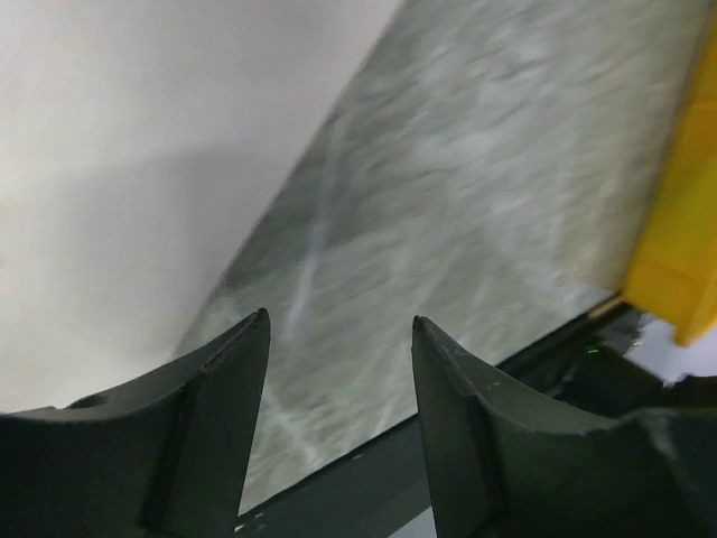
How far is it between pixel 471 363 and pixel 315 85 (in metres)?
0.105

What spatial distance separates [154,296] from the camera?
0.498 ft

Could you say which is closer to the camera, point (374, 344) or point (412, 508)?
point (374, 344)

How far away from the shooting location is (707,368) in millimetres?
569

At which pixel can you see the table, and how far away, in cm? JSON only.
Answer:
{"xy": [448, 202], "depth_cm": 20.9}

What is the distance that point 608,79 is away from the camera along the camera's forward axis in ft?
0.760

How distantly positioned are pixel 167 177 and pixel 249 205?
0.029 metres

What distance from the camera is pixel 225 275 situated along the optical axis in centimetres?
16.3

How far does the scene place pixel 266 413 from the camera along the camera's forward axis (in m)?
0.207

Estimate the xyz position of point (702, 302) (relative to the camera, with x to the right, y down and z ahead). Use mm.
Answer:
(259, 23, 324)

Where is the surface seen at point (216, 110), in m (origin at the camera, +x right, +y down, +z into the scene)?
(-0.043, -0.050, 0.135)

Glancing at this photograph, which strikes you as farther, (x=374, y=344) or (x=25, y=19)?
(x=374, y=344)

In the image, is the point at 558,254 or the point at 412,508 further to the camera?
the point at 412,508

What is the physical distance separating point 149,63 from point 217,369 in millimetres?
87

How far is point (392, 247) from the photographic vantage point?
0.202 meters

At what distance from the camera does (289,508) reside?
248 millimetres

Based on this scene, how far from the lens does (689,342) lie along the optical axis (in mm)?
347

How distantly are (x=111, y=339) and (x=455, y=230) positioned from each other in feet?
0.518
